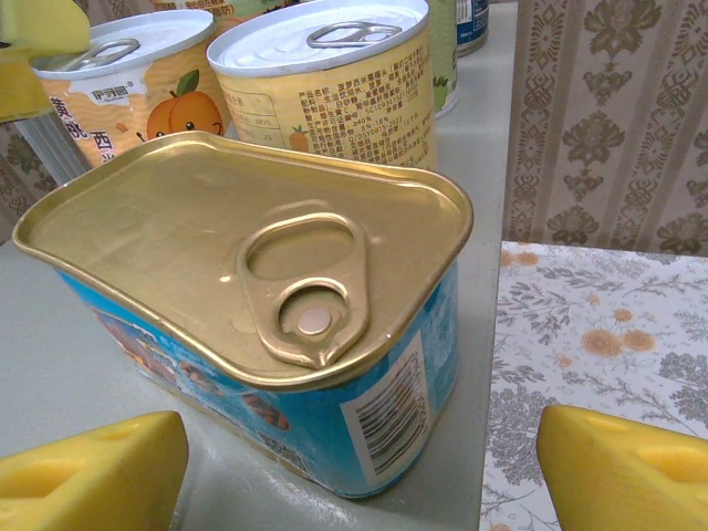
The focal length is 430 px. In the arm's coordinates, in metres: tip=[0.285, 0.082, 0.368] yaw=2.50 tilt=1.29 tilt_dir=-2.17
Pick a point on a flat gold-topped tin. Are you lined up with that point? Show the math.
Flat gold-topped tin: at (233, 267)
Going straight down, the gripper lands at: (362, 429)
Gap right in the picture: about -0.016 m
Gap up in the picture: about 0.010 m
Picture right, in the arm's axes = (cos(yaw), sin(yaw)) = (cos(2.50), sin(2.50)) = (-0.801, 0.598)
Picture up, in the arm's axes = (-sin(yaw), cos(yaw)) = (-0.598, -0.801)
Move = gap right * picture right + gap up * picture up = -0.016 * (-0.801, 0.598) + 0.010 * (-0.598, -0.801) = (0.007, -0.018) m
Target = tip + move = (0.285, 0.082) + (0.007, -0.018) = (0.292, 0.064) m
Distance to move = sqrt(0.007^2 + (-0.018)^2) = 0.019 m
Lined up (within 0.02 m)? 0.019 < 0.02, so yes
